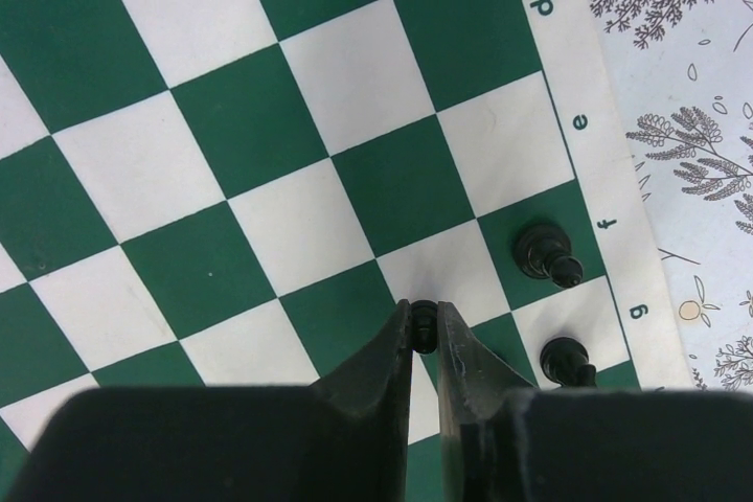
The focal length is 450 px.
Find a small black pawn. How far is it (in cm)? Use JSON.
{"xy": [543, 246], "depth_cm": 14.8}
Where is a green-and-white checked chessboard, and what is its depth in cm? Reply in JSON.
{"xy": [272, 164], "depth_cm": 14.6}
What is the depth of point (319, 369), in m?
0.165
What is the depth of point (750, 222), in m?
0.164
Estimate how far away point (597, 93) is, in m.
0.147
